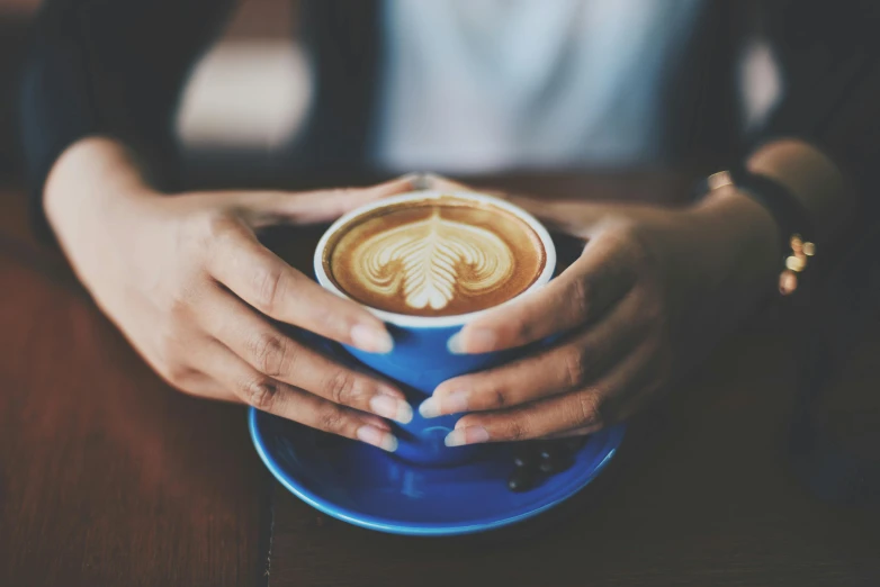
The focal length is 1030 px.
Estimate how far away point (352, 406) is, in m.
0.392
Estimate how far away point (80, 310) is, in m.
0.492
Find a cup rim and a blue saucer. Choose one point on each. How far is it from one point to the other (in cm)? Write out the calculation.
Cup rim: pixel (436, 318), depth ≈ 36.7 cm
Blue saucer: pixel (414, 486), depth ≈ 40.1 cm
Gap across the image ≈ 6.7 cm
Depth gap = 40.1 - 36.7 = 3.4 cm
Straight-line distance = √(gap across the image² + depth gap²) = √(6.7² + 3.4²) = 7.5 cm
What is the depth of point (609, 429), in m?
0.415
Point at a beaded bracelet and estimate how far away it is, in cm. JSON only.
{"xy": [781, 215], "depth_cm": 50.7}
